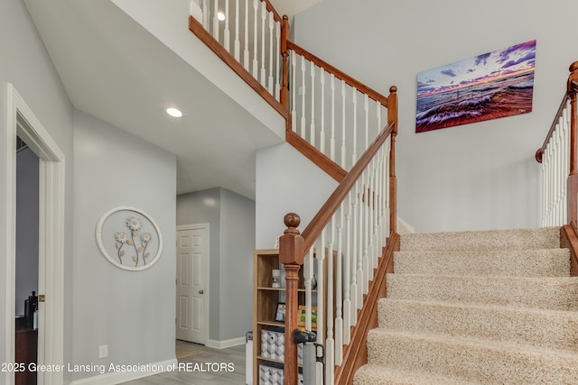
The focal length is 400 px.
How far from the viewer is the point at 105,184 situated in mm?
3980

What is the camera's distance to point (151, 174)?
174 inches

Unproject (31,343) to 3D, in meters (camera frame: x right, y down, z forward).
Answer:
(-2.05, 1.21, 3.16)

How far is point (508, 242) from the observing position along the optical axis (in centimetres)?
248

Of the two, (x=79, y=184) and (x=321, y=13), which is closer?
(x=79, y=184)

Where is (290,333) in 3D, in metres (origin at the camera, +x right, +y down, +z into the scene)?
(0.01, 0.59, 1.66)

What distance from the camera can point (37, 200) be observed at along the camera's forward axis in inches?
162

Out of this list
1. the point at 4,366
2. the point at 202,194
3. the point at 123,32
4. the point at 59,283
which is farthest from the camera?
the point at 202,194

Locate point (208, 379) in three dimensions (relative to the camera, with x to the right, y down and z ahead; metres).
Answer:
(-0.84, 1.94, 4.12)

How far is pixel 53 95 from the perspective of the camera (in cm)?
298

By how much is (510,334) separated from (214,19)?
2812 mm

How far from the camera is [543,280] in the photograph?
2057 mm

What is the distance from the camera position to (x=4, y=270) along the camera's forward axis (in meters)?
1.85

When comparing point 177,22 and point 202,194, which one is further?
point 202,194

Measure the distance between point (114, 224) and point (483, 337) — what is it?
343cm

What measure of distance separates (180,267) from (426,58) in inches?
189

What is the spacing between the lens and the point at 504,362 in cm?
176

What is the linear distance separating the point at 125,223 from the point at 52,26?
7.03 feet

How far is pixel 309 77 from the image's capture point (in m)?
4.76

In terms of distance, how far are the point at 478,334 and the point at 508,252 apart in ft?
1.88

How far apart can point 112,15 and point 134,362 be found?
334 cm

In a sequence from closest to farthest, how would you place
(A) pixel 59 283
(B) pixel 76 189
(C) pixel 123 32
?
1. (C) pixel 123 32
2. (A) pixel 59 283
3. (B) pixel 76 189
